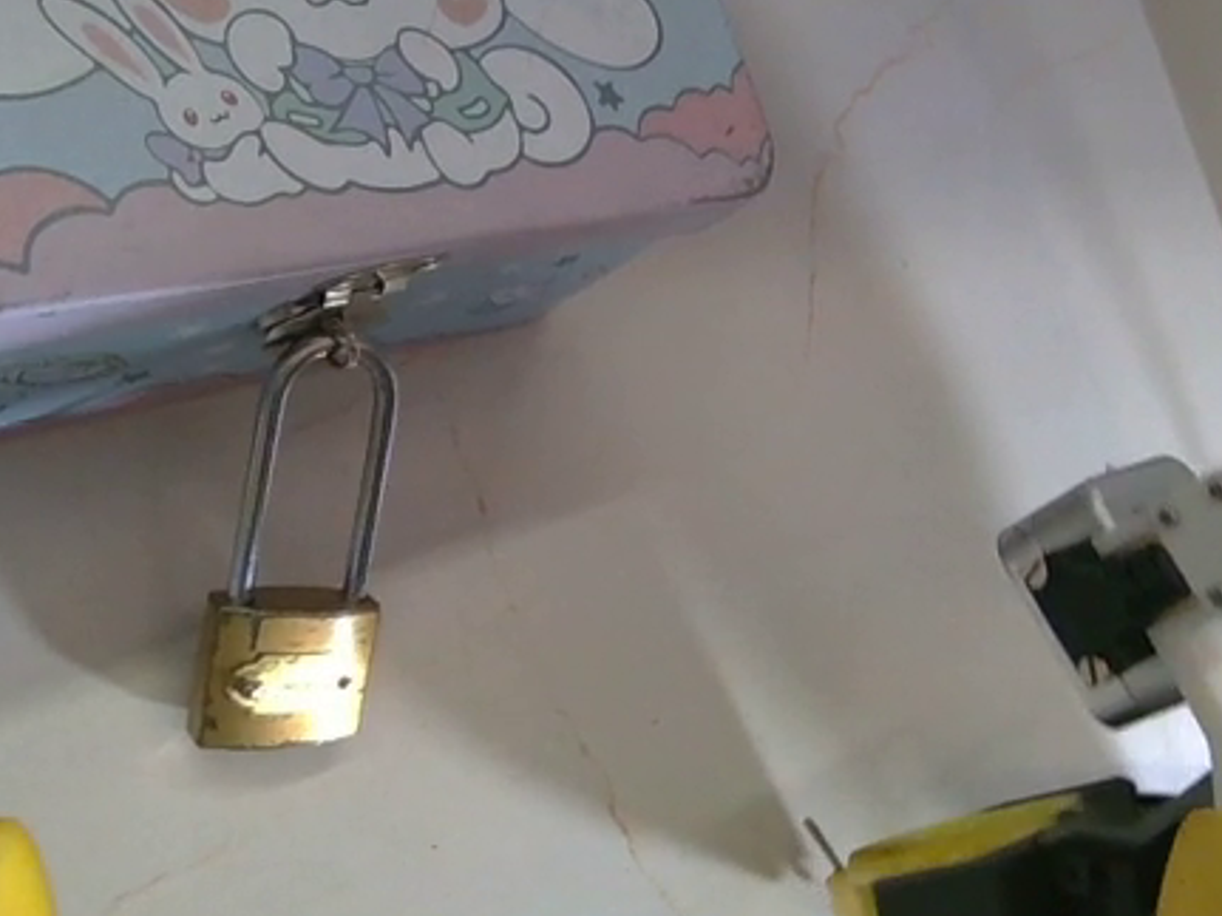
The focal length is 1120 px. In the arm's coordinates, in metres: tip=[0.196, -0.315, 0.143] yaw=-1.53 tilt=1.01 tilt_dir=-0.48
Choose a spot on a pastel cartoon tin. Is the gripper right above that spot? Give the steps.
Pastel cartoon tin: at (103, 120)
Where the gripper would land: (154, 868)
Error right in the picture ~ -0.040 m
Error up in the picture ~ 0.087 m
Picture right, in the arm's axes = (cos(yaw), sin(yaw)) = (cos(-1.53), sin(-1.53)) = (0.041, -0.999)
Picture up, in the arm's axes = (-sin(yaw), cos(yaw)) = (0.999, 0.041)
Move = error right * picture right + error up * picture up = -0.040 * (0.041, -0.999) + 0.087 * (0.999, 0.041) = (0.085, 0.044) m
Goal = tip + move = (0.196, -0.315) + (0.085, 0.044) = (0.281, -0.271) m
Distance to move = sqrt(0.085**2 + 0.044**2) = 0.096 m
Lined up (within 0.02 m)? 0.096 >= 0.02, so no
